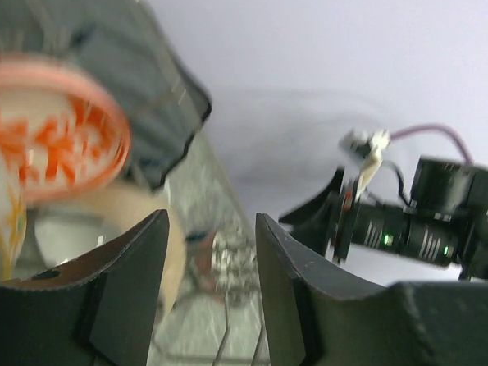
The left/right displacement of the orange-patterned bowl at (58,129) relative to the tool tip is 120 mm to the left.
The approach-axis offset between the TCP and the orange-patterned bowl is 100 mm.
